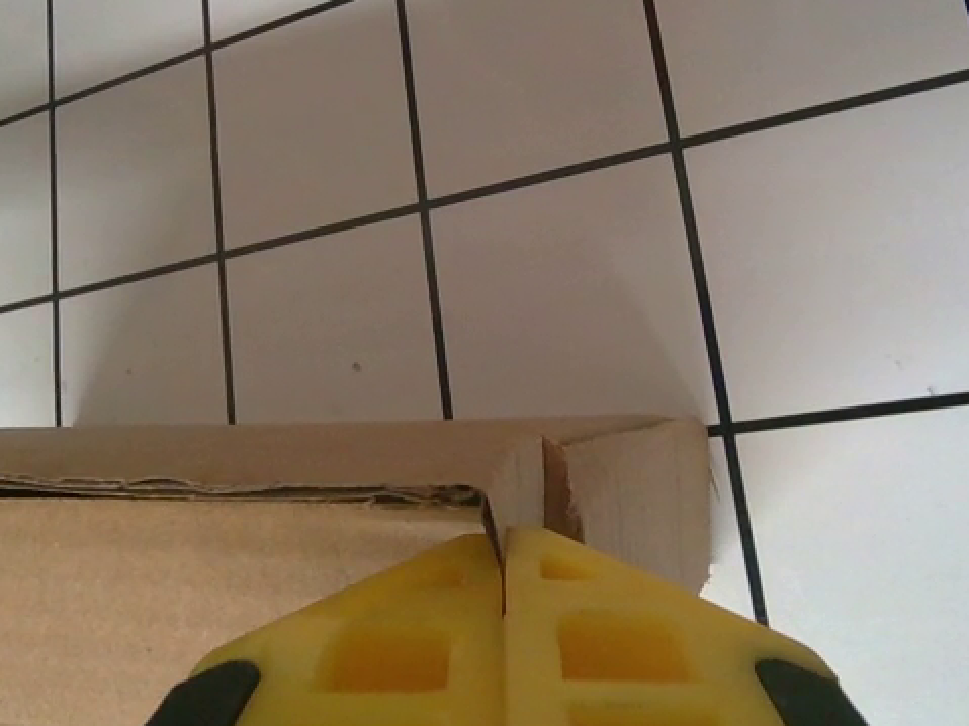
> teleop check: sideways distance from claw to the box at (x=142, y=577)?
Maybe 64mm left.
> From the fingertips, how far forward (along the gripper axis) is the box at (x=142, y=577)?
Around 36mm to go.
